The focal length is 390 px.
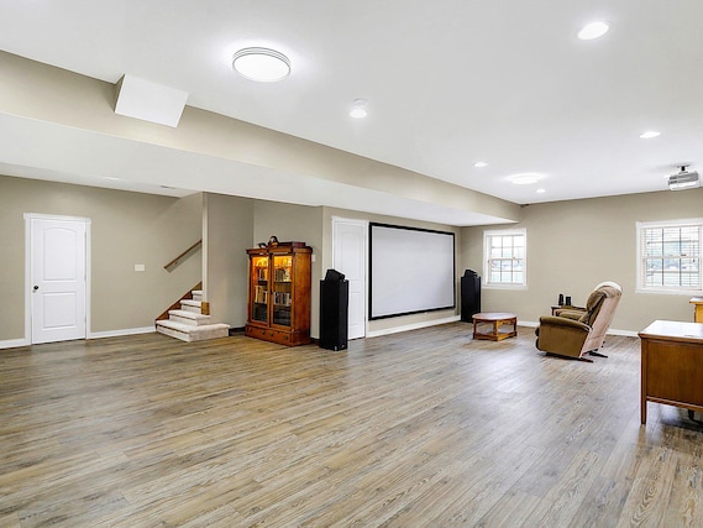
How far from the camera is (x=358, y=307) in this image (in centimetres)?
719

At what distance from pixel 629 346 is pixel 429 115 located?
221 inches

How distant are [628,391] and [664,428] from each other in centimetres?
102

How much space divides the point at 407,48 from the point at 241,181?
99.6 inches

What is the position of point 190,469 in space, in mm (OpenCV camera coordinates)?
(-1053, 1345, 2577)

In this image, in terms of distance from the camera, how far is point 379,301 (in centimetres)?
761

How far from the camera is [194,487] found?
2356 millimetres

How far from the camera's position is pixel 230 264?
25.3ft

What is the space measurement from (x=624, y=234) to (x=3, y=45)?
29.3 feet

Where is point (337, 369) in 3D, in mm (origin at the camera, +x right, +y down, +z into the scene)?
(-176, 1362, 5087)

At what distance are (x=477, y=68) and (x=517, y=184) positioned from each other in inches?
163

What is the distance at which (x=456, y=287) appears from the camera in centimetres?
969

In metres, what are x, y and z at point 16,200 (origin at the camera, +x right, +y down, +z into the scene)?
(-5.35, -1.01, 6.29)

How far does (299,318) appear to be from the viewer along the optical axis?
667 cm

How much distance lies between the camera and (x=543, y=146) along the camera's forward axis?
4408mm

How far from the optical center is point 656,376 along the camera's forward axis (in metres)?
3.24

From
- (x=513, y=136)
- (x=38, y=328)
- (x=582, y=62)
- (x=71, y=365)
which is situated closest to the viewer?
(x=582, y=62)

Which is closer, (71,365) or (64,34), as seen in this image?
(64,34)

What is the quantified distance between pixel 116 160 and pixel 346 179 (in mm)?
2329

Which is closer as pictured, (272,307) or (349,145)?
(349,145)

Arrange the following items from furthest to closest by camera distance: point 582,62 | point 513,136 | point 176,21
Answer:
1. point 513,136
2. point 582,62
3. point 176,21

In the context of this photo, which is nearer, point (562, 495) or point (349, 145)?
point (562, 495)

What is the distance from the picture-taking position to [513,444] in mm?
2936
